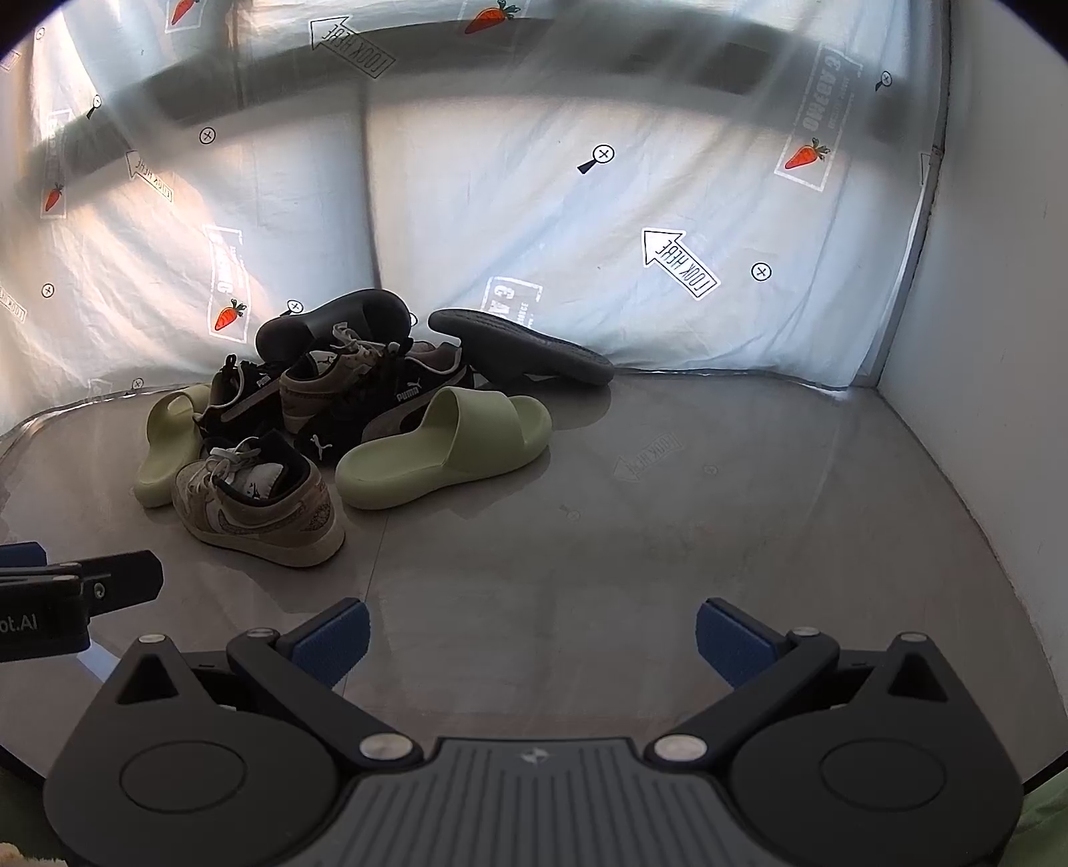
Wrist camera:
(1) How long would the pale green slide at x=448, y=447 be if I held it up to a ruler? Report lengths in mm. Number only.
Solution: 253
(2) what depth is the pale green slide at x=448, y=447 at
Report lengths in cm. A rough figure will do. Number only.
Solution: 56
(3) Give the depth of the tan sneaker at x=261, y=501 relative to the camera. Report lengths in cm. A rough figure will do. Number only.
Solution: 41
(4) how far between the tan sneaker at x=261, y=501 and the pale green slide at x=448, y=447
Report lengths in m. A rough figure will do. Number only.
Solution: 0.22
